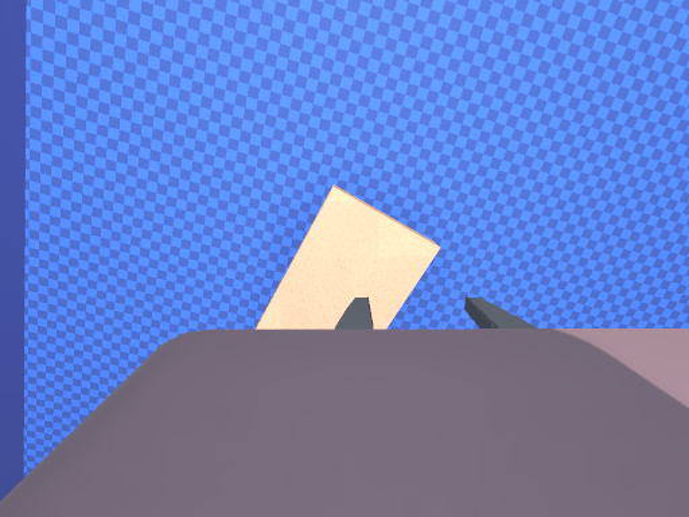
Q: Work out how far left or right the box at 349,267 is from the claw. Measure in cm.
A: 2.3 cm to the left
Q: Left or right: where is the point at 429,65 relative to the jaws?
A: Right
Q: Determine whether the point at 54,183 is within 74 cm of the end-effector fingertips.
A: Yes
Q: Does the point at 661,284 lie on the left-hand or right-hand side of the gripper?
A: Right
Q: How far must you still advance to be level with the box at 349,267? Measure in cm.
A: 17.5 cm
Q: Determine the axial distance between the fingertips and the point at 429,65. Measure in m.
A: 0.192 m
